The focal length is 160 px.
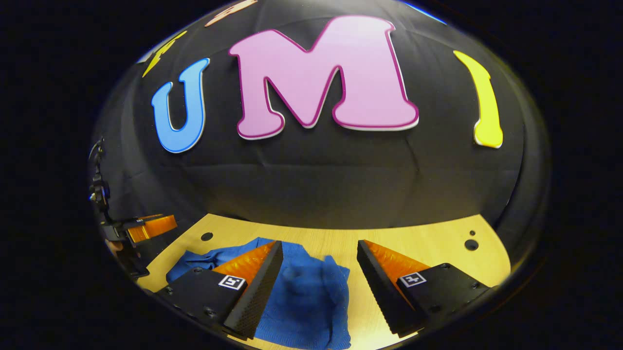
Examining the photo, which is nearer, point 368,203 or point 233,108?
point 233,108

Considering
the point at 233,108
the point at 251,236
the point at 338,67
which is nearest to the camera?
the point at 338,67

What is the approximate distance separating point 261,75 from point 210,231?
623mm

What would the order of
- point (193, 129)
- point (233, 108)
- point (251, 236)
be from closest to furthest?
point (233, 108)
point (193, 129)
point (251, 236)

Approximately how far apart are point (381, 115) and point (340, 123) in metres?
0.077

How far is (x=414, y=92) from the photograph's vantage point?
0.616ft

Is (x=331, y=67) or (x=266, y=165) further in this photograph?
(x=266, y=165)

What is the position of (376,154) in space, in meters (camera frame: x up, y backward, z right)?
(0.054, -0.281, 0.122)

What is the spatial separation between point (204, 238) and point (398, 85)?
762 mm

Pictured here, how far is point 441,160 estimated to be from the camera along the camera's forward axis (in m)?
0.246

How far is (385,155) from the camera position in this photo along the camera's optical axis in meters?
0.277

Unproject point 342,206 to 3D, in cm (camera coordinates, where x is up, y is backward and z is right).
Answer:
(-7.8, -38.4, 7.3)

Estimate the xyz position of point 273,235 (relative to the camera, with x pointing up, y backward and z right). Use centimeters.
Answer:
(-20.6, -46.4, -13.1)

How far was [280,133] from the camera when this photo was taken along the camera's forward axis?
0.973 ft

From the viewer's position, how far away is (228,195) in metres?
0.464

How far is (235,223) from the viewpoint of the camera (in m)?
0.540

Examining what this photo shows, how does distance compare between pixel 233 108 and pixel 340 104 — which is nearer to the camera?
pixel 340 104

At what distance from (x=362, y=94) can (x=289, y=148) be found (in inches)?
7.38

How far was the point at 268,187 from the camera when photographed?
398 millimetres

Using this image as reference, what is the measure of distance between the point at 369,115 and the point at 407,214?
12.18 inches

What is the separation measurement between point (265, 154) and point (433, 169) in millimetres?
376

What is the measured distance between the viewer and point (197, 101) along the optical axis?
0.272m

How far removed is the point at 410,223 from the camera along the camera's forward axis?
380mm
